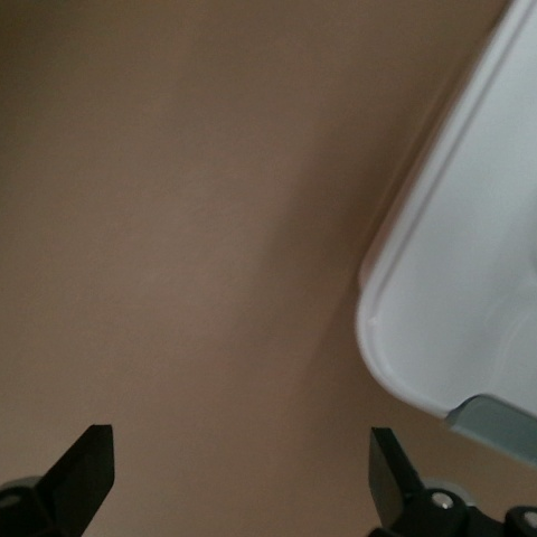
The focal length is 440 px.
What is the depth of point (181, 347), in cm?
37.7
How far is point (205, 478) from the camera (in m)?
0.398
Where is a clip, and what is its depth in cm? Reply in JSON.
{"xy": [499, 425], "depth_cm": 27.3}
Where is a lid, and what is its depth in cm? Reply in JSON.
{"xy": [491, 257], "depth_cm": 25.8}
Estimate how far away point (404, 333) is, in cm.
26.5
